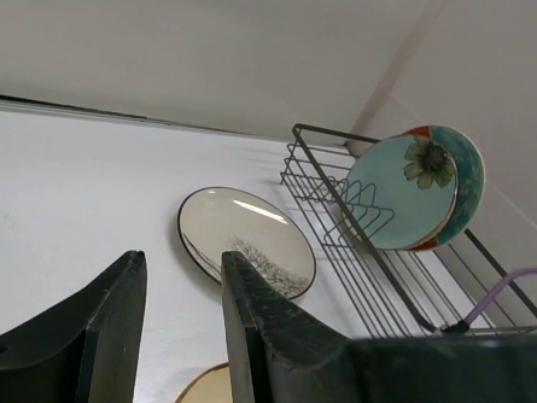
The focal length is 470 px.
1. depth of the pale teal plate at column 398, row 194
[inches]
around 30.1 in
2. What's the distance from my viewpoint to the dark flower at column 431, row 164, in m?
around 0.740 m
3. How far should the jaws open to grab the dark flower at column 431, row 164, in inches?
around 3.3 in
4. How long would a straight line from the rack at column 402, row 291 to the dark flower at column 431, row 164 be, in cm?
around 24.9 cm
